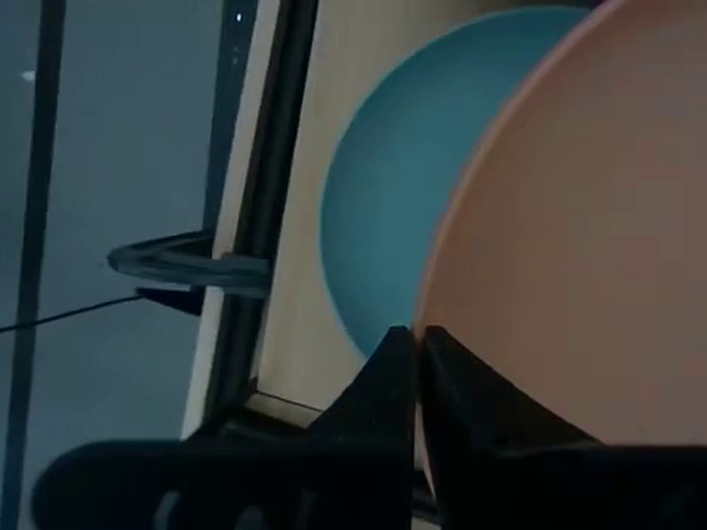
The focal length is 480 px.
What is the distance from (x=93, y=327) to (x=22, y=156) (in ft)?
1.536

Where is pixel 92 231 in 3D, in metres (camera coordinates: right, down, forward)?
(-0.652, -0.083, 1.226)

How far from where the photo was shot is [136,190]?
3.847 feet

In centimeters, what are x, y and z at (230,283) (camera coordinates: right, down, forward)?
(-6.7, 1.0, 26.5)

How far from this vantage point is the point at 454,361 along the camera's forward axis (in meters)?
0.084

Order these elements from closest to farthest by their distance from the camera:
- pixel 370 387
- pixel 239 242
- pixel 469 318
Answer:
1. pixel 370 387
2. pixel 469 318
3. pixel 239 242

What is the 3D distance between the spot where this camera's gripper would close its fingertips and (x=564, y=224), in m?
0.048

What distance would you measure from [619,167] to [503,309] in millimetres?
45

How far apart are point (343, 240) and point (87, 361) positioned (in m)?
1.286

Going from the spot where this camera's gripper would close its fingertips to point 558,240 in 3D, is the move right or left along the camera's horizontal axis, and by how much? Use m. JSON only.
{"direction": "right", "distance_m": 0.035}

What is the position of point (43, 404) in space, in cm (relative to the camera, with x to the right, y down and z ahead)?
(-84.4, 38.0, 133.6)

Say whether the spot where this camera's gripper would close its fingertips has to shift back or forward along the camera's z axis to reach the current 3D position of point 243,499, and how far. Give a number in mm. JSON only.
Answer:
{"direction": "back", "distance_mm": 73}

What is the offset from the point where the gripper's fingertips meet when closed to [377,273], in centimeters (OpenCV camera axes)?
(-0.5, -1.6, 11.0)

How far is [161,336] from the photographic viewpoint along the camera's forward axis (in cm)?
119.6

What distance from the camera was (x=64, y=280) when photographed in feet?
4.181

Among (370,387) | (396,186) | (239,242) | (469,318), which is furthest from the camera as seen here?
(239,242)

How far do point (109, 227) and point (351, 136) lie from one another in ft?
3.842

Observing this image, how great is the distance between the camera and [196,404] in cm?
30.7

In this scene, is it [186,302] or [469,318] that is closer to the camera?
[469,318]

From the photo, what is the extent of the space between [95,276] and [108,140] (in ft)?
1.121

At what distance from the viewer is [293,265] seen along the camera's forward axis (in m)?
0.235

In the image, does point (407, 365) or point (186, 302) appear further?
point (186, 302)

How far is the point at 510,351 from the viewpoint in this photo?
0.122m

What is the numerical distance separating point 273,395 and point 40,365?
134.2 cm

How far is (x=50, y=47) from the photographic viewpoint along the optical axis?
46.35 inches

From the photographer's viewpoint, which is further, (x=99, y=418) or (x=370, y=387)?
(x=99, y=418)

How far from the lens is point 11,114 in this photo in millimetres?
1238
